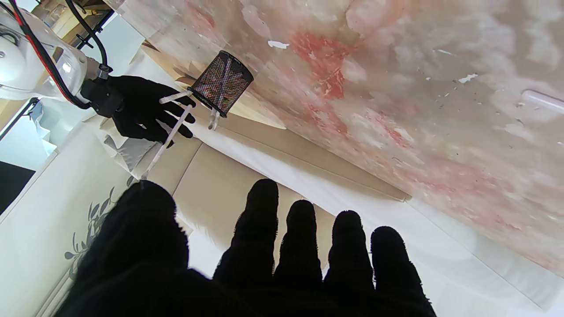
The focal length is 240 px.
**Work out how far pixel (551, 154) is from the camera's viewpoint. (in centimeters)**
about 18.3 centimeters

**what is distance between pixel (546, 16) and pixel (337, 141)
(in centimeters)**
about 38.6 centimeters

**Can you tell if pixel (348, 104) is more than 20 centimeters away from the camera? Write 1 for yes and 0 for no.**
1

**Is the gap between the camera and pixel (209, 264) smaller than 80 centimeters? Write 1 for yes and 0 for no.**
1

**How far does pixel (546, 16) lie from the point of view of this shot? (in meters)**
about 0.111 meters

